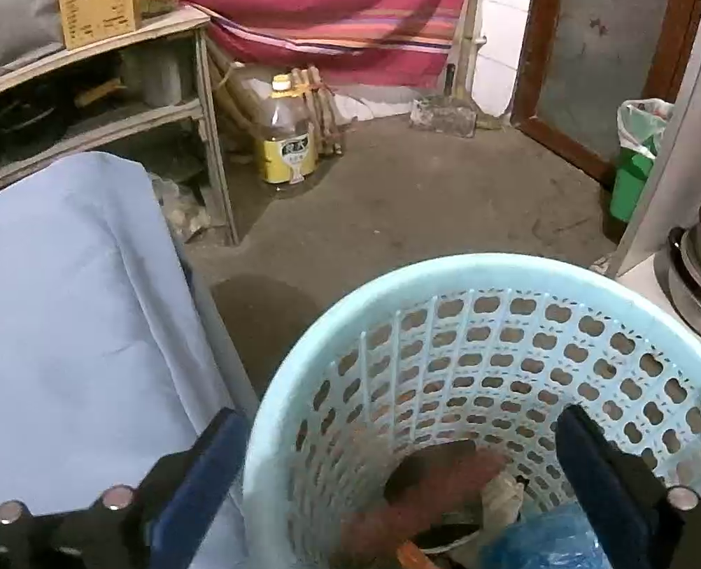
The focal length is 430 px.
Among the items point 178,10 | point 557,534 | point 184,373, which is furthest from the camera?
point 178,10

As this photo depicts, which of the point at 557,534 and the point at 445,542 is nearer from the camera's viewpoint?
the point at 557,534

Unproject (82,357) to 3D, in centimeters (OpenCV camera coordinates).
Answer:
(-15.0, 3.9, 20.3)

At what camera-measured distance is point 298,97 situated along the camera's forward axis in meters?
1.064

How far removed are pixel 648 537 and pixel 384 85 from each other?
1568 millimetres

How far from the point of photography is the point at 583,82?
1220 millimetres

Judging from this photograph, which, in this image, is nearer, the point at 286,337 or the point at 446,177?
the point at 286,337

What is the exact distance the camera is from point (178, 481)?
7.7cm

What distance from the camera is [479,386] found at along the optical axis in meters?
0.290

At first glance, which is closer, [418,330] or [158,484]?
[158,484]

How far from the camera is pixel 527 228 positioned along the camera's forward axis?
3.622 ft

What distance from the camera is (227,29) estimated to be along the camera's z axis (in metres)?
1.020

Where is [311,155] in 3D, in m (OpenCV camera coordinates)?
(-0.112, -0.356, 1.157)

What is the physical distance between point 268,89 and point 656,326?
1.146m

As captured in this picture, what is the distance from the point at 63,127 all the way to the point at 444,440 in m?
0.941

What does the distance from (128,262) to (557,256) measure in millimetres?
1020

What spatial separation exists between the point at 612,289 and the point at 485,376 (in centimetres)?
10.7

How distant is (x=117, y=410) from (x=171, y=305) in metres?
0.100

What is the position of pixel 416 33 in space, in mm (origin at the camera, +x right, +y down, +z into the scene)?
(208, -873, 1305)

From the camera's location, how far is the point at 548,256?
1025mm

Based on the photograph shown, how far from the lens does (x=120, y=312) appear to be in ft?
0.741

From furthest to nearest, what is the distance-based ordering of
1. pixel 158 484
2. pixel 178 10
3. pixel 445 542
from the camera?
pixel 178 10 > pixel 445 542 > pixel 158 484

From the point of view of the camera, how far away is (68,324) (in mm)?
218
